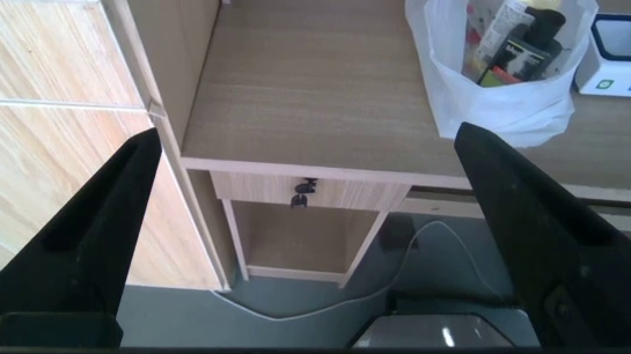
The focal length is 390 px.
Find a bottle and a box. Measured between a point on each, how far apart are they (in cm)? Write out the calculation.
Bottle: pixel (529, 50), depth ~ 46.8 cm
Box: pixel (609, 71), depth ~ 50.9 cm
Difference across the image ~ 13.5 cm
Depth difference = 50.9 - 46.8 = 4.1 cm
Total distance = sqrt(difference across the image**2 + depth difference**2) = sqrt(13.5**2 + 4.1**2) = 14.1 cm
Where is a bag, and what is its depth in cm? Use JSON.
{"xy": [523, 111], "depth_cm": 42.9}
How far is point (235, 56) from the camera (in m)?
0.590
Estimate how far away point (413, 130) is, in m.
0.512
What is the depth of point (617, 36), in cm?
52.8
